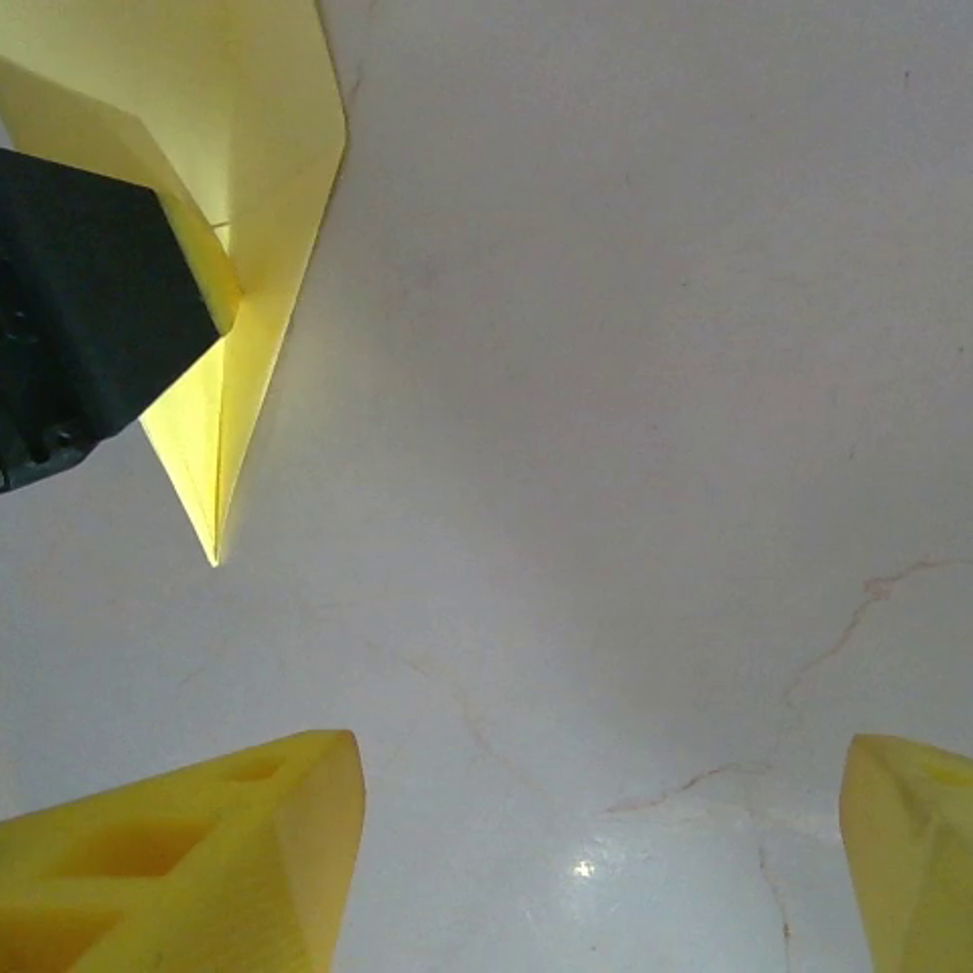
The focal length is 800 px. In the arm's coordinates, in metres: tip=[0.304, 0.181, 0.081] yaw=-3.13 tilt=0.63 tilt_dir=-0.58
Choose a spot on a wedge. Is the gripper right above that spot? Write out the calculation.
Wedge: at (250, 183)
Where the gripper would land: (788, 622)
Offset right in the image ≈ -0.152 m
Offset up in the image ≈ 0.099 m
Image right, in the arm's axes = (cos(yaw), sin(yaw)) = (cos(-3.13), sin(-3.13)) = (-1.000, -0.012)
Image up, in the arm's axes = (-sin(yaw), cos(yaw)) = (0.012, -1.000)
Move = offset right · image right + offset up · image up = -0.152 · (-1.000, -0.012) + 0.099 · (0.012, -1.000) = (0.153, -0.097) m
New position = tip + move = (0.304, 0.181) + (0.153, -0.097) = (0.457, 0.084) m
Length of the move = √(0.153² + (-0.097)²) = 0.181 m
Lined up (within 0.02 m)? 0.181 ≥ 0.02, so no
